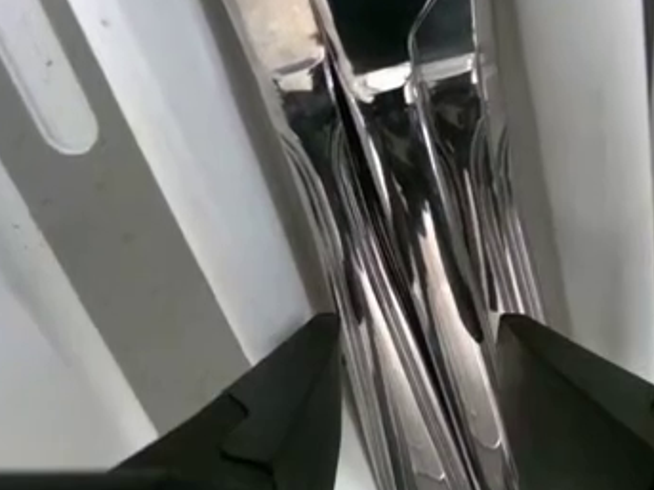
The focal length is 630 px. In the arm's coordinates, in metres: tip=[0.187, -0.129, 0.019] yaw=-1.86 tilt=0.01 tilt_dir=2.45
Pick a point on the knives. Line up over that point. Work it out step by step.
Knives: pixel (410, 245)
Where the gripper would land: (417, 329)
Error right in the image ≈ -0.002 m
Error up in the image ≈ 0.017 m
Image right, in the arm's axes = (cos(yaw), sin(yaw)) = (cos(-1.86), sin(-1.86)) = (-0.285, -0.958)
Image up, in the arm's axes = (-sin(yaw), cos(yaw)) = (0.958, -0.285)
Move = error right · image right + error up · image up = -0.002 · (-0.285, -0.958) + 0.017 · (0.958, -0.285) = (0.017, -0.003) m
New position = tip + move = (0.187, -0.129) + (0.017, -0.003) = (0.204, -0.132) m
Distance to move = √(0.017² + (-0.003)²) = 0.017 m
Already lined up (within 0.02 m)? 0.017 < 0.02, so yes
